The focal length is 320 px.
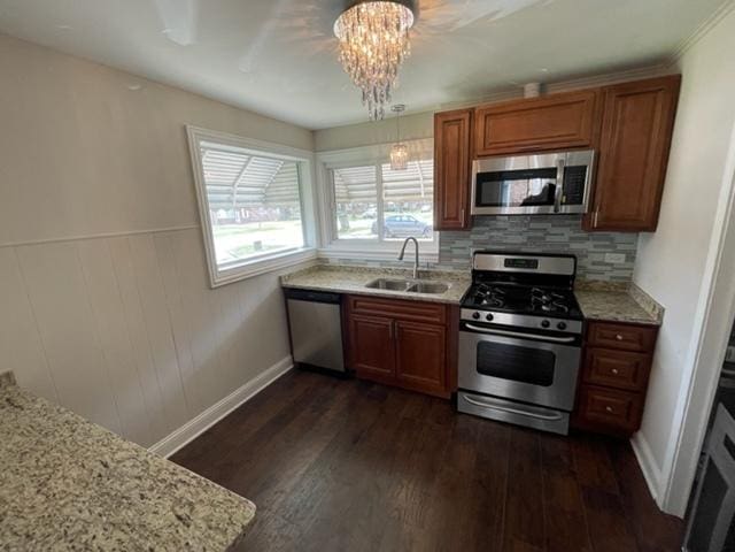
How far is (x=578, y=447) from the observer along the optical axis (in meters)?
2.10

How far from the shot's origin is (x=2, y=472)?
93 centimetres

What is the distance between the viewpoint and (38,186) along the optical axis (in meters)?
1.52

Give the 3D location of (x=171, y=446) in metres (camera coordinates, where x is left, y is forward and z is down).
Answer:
(1.32, 2.18, 1.15)

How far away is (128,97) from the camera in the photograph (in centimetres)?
185

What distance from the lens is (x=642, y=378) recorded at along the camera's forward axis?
77.9 inches

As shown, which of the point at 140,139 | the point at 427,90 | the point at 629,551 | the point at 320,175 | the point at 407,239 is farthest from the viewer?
the point at 320,175

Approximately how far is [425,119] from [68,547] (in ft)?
10.4

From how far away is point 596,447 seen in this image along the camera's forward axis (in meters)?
2.09

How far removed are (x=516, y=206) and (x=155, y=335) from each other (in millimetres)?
2597

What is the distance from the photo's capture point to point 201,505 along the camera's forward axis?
798 mm

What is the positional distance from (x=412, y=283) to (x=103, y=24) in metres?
2.56

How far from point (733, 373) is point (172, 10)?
2869 mm

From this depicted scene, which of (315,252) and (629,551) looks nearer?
(629,551)

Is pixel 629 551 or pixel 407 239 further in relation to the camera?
pixel 407 239

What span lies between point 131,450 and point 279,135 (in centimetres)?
270

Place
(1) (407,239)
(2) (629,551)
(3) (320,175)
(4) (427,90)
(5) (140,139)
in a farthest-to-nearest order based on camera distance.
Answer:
(3) (320,175) → (1) (407,239) → (4) (427,90) → (5) (140,139) → (2) (629,551)

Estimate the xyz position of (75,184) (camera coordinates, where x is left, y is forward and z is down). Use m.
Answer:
(1.49, 1.65, -0.47)

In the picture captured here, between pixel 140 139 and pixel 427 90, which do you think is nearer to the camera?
pixel 140 139

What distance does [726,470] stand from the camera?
45.8 inches

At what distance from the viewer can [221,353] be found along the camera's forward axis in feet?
8.33

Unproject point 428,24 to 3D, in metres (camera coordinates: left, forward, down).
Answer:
(-0.28, 1.47, -1.14)

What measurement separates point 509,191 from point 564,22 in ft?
3.35
